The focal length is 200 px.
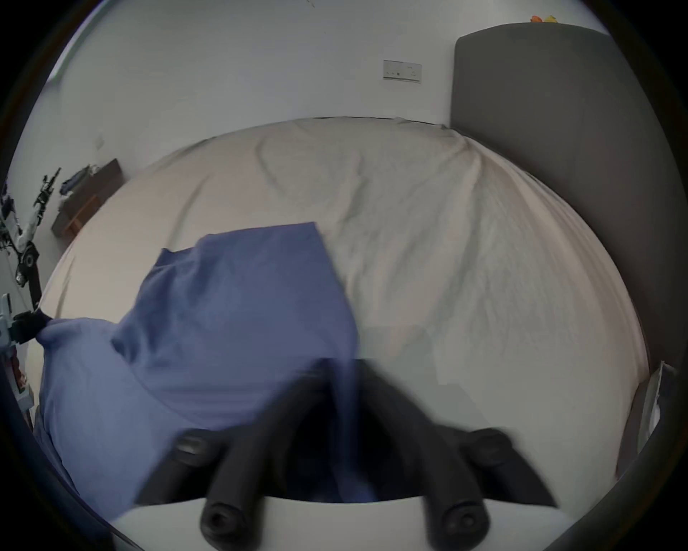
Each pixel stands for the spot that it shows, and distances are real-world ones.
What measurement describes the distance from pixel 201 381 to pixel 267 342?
5.6 cm

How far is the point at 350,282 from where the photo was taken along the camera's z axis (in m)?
0.146

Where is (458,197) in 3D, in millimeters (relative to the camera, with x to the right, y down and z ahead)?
(149, -102, 226)

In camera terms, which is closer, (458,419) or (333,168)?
(458,419)

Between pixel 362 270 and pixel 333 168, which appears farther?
pixel 333 168

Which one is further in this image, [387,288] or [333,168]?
[333,168]

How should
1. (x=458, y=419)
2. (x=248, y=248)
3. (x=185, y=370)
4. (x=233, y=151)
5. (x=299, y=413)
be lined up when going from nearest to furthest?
1. (x=299, y=413)
2. (x=458, y=419)
3. (x=185, y=370)
4. (x=248, y=248)
5. (x=233, y=151)

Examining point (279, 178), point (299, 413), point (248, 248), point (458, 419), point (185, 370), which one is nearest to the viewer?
point (299, 413)

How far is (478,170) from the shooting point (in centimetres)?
30.6

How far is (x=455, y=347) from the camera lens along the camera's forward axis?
0.359 feet

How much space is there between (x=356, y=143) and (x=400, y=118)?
568mm

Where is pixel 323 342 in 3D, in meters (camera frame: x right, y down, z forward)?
(-0.012, 0.041, 0.119)

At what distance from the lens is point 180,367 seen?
0.343 ft

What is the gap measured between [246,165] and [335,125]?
1.334ft

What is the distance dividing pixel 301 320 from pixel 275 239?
0.284ft

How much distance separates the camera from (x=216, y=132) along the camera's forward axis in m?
0.773

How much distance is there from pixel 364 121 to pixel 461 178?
1.959 ft

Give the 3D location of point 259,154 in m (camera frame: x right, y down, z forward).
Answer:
(-0.199, -0.285, 0.395)

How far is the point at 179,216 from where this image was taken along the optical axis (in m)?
0.239

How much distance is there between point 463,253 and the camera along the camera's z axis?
0.161m

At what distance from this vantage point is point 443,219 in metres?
0.194

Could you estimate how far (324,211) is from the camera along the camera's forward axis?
0.206 metres

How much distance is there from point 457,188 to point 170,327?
0.368 meters
